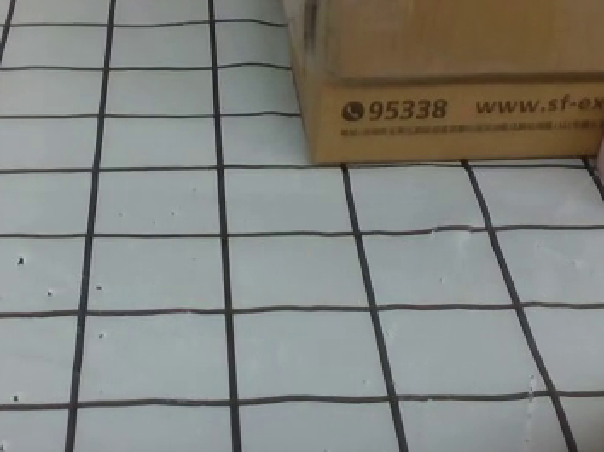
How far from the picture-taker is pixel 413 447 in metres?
0.31

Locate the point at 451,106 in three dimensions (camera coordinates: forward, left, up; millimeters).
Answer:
(412, -58, 47)

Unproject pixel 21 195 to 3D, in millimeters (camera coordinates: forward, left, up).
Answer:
(403, 111, 12)

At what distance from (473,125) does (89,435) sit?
202 mm

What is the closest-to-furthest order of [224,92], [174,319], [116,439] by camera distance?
[116,439] → [174,319] → [224,92]

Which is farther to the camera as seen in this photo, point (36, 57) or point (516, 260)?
point (36, 57)

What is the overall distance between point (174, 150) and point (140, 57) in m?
0.08

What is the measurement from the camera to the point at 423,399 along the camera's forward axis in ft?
1.08

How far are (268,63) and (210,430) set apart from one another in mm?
228

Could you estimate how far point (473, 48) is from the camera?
39.4 centimetres

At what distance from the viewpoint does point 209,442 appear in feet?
1.02

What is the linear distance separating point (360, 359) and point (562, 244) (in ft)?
0.33

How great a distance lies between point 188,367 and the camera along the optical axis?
335 millimetres

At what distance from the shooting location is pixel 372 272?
0.38 metres

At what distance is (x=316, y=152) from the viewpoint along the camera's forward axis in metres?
0.42

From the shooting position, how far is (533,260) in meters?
0.39

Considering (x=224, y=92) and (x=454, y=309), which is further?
(x=224, y=92)

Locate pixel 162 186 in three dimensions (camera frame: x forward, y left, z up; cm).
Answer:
(41.2, 5.6, 1.6)

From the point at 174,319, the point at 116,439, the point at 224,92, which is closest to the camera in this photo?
the point at 116,439

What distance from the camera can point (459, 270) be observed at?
381mm

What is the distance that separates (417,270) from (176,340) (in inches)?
3.70

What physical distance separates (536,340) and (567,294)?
0.03 metres
